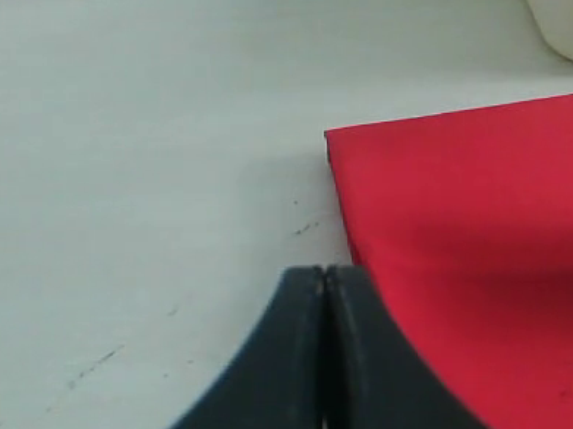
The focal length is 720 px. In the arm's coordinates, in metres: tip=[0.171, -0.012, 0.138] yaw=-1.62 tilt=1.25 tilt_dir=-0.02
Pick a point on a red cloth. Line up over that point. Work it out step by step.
Red cloth: at (531, 249)
Spot straight below the gripper: below the image
Gap right in the image ≈ 0.083 m
Gap up in the image ≈ 0.155 m
Image right, in the arm's axes = (cos(yaw), sin(yaw)) = (cos(-1.62), sin(-1.62)) = (-0.049, -0.999)
Image up, in the arm's axes = (-sin(yaw), cos(yaw)) = (0.999, -0.049)
Move = gap right * image right + gap up * image up = 0.083 * (-0.049, -0.999) + 0.155 * (0.999, -0.049) = (0.151, -0.091) m
New position = tip + move = (0.171, -0.012) + (0.151, -0.091) = (0.322, -0.103) m
Length of the move = sqrt(0.151^2 + (-0.091)^2) = 0.176 m
Lined up before moving (within 0.02 m)? 0.176 >= 0.02, so no
